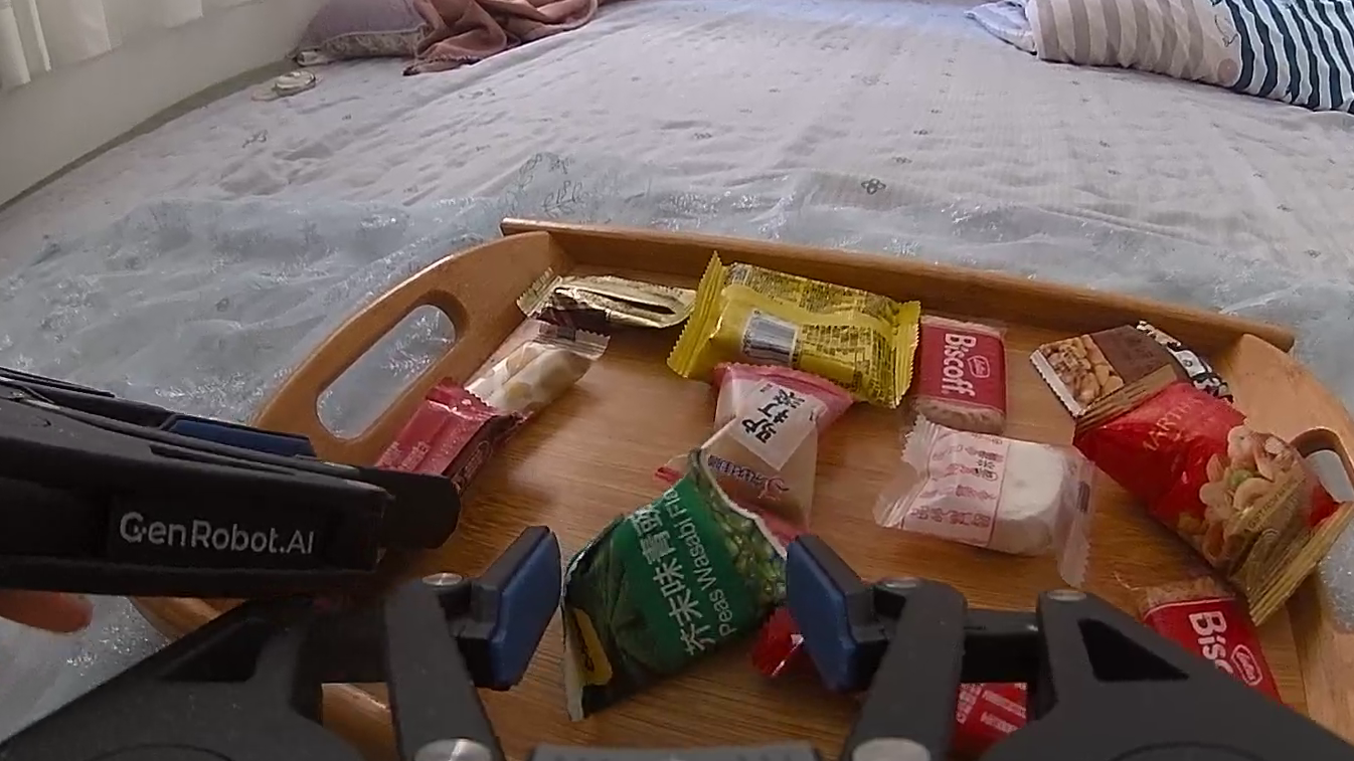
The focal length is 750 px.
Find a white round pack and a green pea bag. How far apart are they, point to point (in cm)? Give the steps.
White round pack: pixel (992, 493), depth ≈ 18.5 cm
Green pea bag: pixel (675, 593), depth ≈ 16.6 cm
Offset in the image plane ≈ 8.6 cm
Depth offset = 18.5 − 16.6 = 1.9 cm
Distance = √(offset in the image plane² + depth offset²) = √(8.6² + 1.9²) = 8.8 cm
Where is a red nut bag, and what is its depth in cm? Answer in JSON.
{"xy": [1208, 488], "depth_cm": 16.5}
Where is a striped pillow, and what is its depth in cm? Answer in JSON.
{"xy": [1228, 15], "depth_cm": 73.8}
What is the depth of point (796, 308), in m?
0.272
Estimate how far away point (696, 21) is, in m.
1.026
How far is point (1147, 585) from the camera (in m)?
0.172
